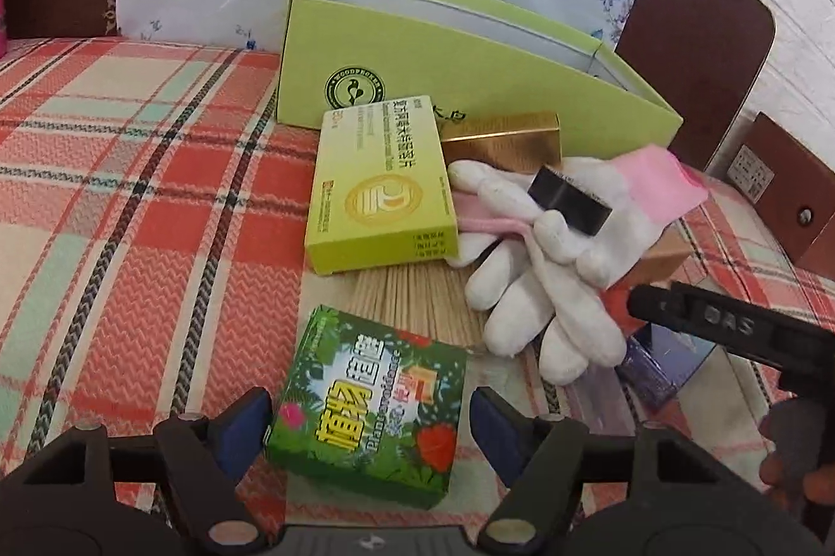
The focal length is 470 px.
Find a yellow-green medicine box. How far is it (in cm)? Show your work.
Location: (382, 205)
Opposite edges: (312, 193), (446, 174)
Span in the image = sqrt((446 - 312)^2 + (193 - 174)^2) = 135 px
Real span: about 6.4 cm
Depth = focal length * real span / span in the image = 470 * 6.4 / 135 = 22.3 cm
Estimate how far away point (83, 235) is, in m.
0.191
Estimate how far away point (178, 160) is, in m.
0.240
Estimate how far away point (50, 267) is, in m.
0.175
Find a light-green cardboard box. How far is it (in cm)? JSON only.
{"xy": [368, 34], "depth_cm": 23.8}
